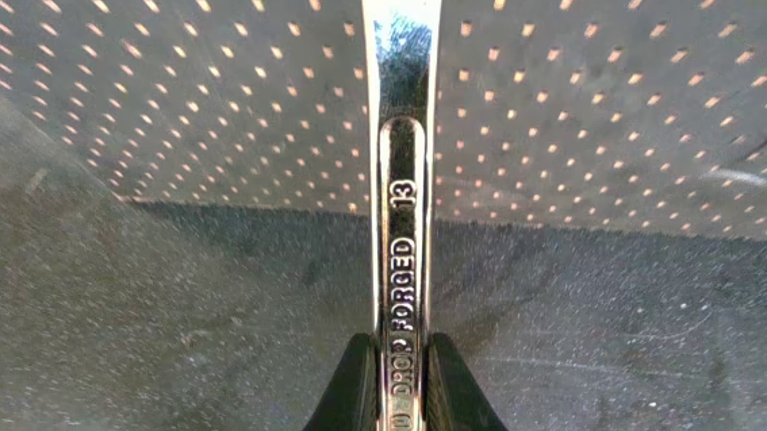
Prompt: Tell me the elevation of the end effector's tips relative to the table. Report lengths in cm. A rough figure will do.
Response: ~20 centimetres

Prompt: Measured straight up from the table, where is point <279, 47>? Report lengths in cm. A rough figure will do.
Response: ~16 centimetres

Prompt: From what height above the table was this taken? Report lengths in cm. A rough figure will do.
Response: ~30 centimetres

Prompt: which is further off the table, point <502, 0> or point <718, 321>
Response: point <502, 0>

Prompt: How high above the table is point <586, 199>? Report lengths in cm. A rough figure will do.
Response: ~4 centimetres

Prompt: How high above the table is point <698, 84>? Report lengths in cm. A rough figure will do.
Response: ~14 centimetres

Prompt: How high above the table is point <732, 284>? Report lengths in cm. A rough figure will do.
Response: ~0 centimetres

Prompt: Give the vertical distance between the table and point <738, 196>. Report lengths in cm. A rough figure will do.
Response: ~5 centimetres

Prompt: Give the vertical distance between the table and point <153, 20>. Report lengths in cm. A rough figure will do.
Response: ~17 centimetres

